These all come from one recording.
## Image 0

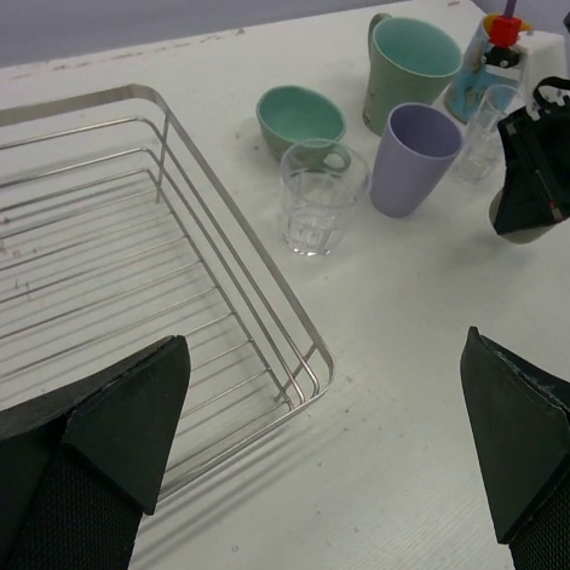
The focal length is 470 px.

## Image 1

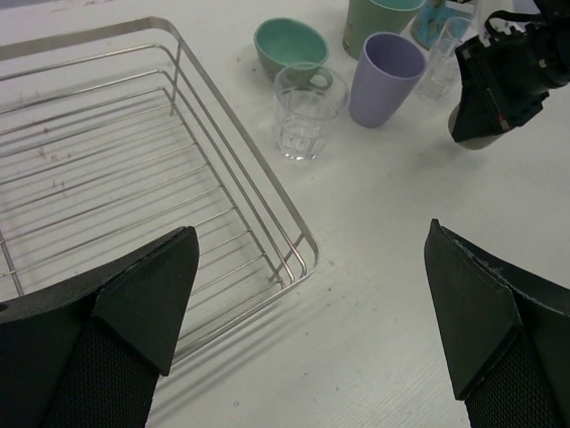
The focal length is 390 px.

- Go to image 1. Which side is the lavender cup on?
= right
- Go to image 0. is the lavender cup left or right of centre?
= right
